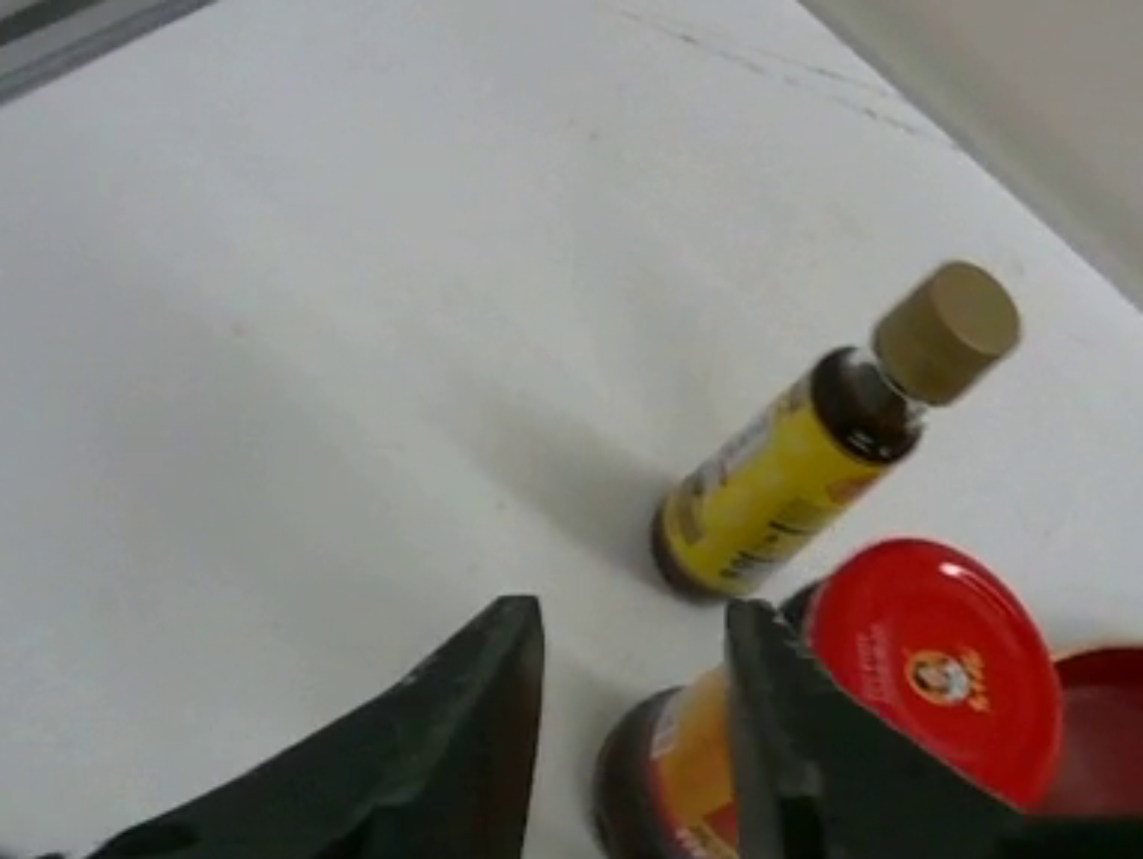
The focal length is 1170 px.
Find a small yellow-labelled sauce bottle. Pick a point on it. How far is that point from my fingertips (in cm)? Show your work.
Where the fingertips would meet: at (628, 626), depth ≈ 14.9 cm
Small yellow-labelled sauce bottle: at (851, 417), depth ≈ 31.1 cm
Ahead = object depth − fingertip depth = 31.1 − 14.9 = 16.2 cm
Right of the fingertips ≈ 5.4 cm
Down from the fingertips ≈ -3.7 cm
Total distance = √(ahead² + right² + down²) = √(16.2² + 5.4² + (-3.7)²) = 17.5 cm
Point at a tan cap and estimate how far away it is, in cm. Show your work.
Location: (950, 330)
Edges: (894, 381), (1001, 285)
Size in the image = √((1001 − 894)² + (381 − 285)²) = 144 px
Real size ≈ 3.6 cm
Depth = focal length × real size ÷ size in the image = 1170 × 3.6 ÷ 144 = 29.2 cm
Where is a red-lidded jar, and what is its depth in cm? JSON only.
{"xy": [917, 630], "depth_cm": 25.4}
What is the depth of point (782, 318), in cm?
47.5
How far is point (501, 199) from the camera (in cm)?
43.8
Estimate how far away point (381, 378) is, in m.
0.381
